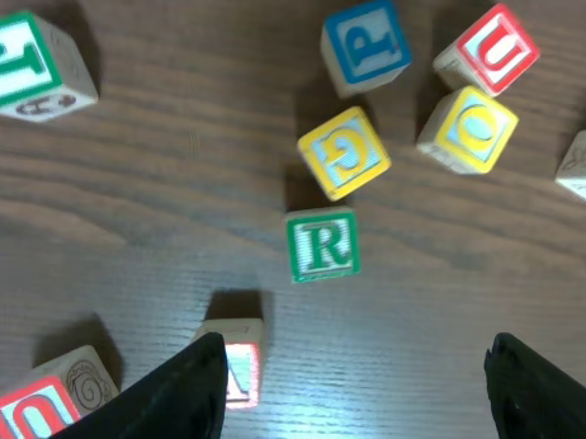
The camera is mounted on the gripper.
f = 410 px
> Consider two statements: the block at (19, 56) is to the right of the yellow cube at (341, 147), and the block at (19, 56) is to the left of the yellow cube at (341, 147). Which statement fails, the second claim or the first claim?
the first claim
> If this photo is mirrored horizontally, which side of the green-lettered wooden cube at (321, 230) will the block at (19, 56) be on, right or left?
right
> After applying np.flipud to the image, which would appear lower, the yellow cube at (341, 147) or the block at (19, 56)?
the block
